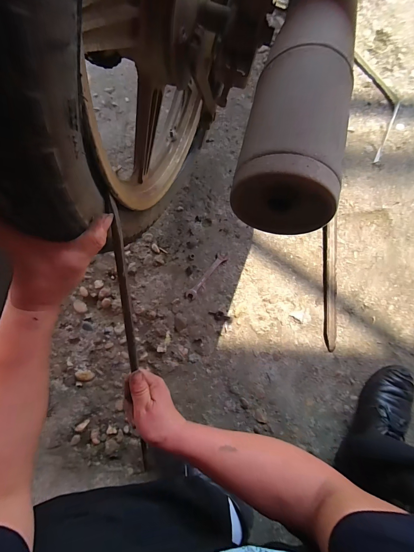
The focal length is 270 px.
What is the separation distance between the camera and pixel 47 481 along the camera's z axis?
567 millimetres

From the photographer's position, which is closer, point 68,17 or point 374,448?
point 68,17

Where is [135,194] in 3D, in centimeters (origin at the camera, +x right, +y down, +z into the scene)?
(-10.1, -11.5, 37.7)

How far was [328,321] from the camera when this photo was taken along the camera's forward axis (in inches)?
24.61

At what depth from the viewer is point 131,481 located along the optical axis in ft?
1.897

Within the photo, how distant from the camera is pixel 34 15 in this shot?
113 millimetres

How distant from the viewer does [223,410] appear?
607mm

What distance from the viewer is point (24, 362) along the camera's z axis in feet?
0.853

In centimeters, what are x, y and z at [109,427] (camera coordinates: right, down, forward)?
(-21.6, 33.5, 59.2)

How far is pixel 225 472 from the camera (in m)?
0.343

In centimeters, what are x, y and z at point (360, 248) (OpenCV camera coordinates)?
(37.2, -6.7, 64.9)

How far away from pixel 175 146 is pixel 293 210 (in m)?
0.373

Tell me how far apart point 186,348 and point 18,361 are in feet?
1.288

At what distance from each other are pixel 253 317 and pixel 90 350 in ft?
1.261

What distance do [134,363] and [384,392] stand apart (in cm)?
54.2

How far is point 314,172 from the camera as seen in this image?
0.629 feet

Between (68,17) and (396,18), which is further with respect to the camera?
(396,18)

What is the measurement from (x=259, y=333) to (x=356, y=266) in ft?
0.948

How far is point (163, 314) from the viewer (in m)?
0.619

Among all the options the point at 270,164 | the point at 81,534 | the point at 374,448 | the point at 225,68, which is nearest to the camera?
the point at 270,164

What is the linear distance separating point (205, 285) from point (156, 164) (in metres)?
0.283

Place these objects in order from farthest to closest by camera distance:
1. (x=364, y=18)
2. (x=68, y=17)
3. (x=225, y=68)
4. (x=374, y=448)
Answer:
(x=364, y=18) > (x=374, y=448) > (x=225, y=68) > (x=68, y=17)

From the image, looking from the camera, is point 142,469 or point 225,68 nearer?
point 225,68
